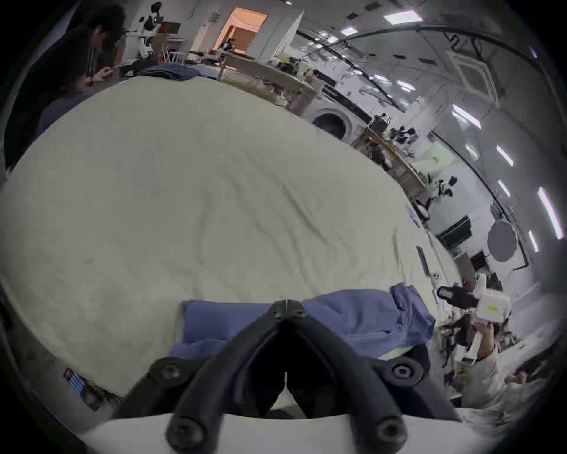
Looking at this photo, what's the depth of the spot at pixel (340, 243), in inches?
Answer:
15.6
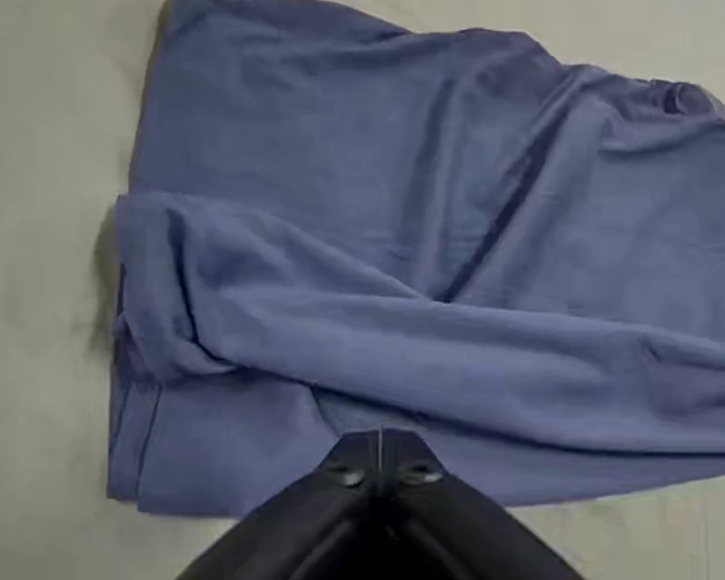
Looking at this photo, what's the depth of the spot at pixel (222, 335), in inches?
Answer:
8.1
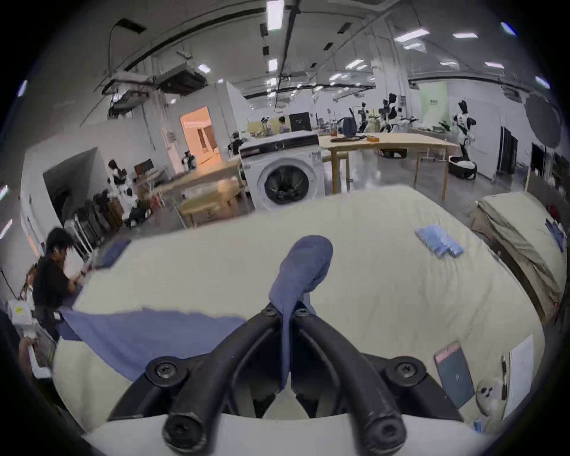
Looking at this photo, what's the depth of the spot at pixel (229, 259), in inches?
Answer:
21.6
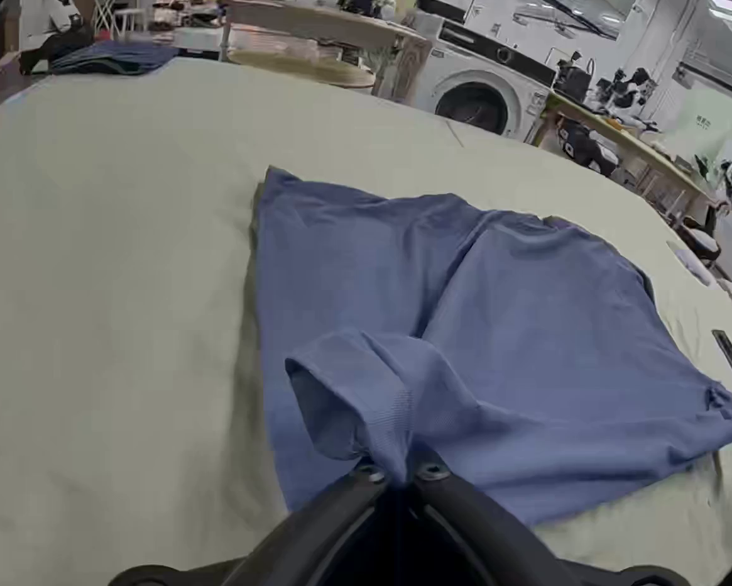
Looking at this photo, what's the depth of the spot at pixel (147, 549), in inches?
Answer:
5.5
